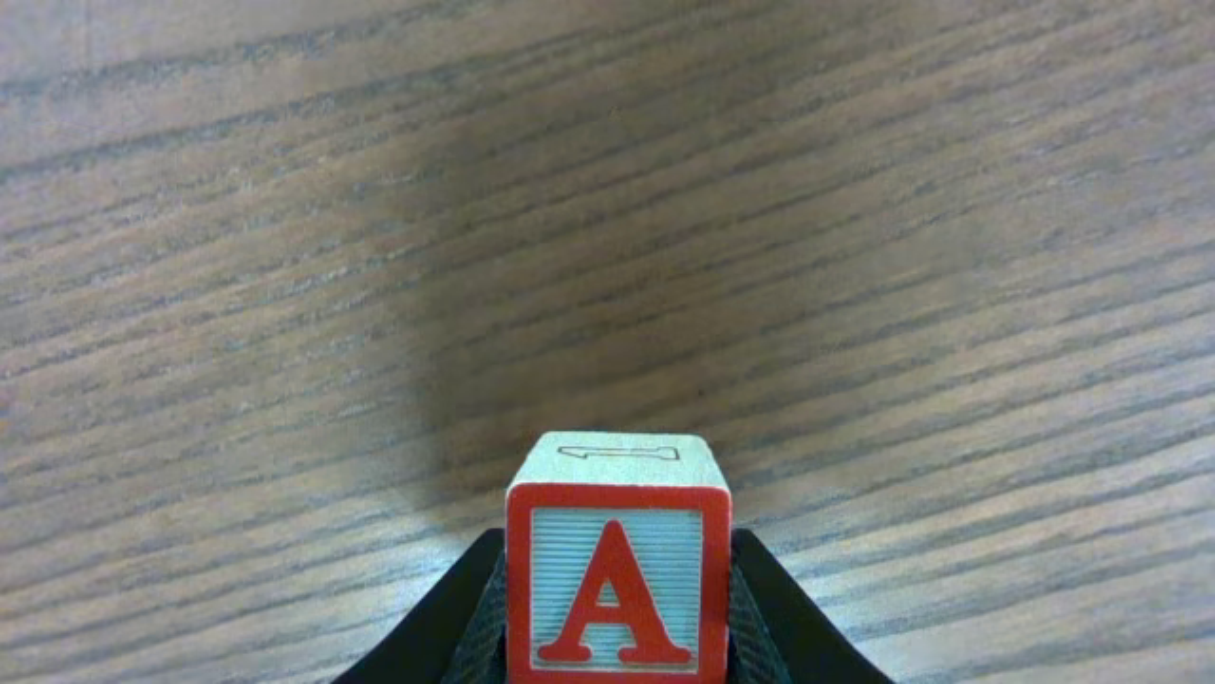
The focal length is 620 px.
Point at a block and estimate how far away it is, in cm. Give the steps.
Pixel: (617, 496)
Edge pixels: (507, 557), (728, 557)
Size in the image = 728 - 507 = 221 px
Actual size ≈ 3.1 cm
Depth = focal length × actual size / size in the image = 620 × 3.1 / 221 = 8.7 cm
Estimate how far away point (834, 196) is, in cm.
10.8
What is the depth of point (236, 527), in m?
0.116
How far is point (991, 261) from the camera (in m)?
0.109
